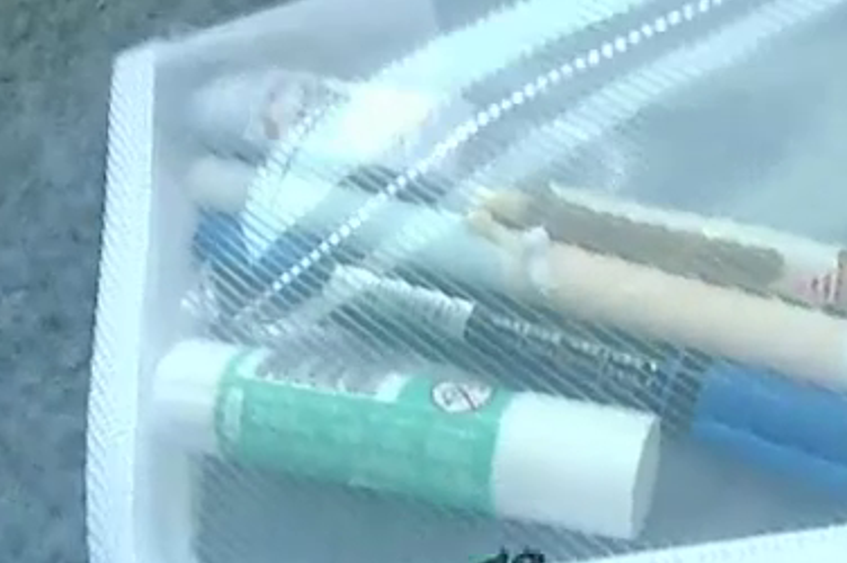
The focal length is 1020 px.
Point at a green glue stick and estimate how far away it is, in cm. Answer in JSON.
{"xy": [467, 444], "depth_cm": 16.6}
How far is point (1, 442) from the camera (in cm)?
20.0
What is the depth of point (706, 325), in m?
0.173
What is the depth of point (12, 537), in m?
0.191
